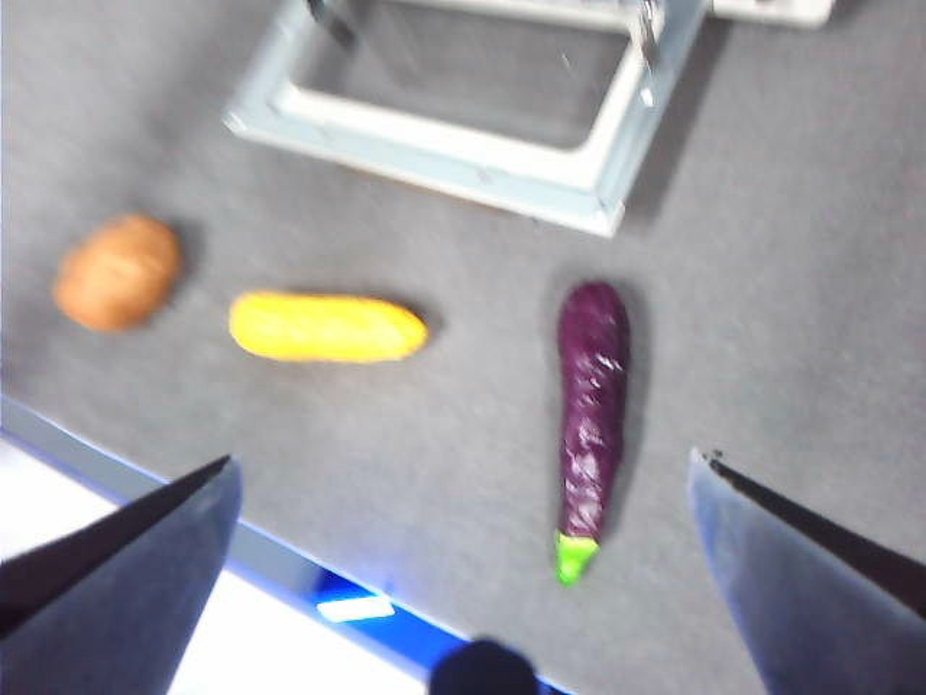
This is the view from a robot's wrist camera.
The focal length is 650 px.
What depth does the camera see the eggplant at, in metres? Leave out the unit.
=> 0.360
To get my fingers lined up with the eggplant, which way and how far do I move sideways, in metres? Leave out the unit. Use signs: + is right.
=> 0.066
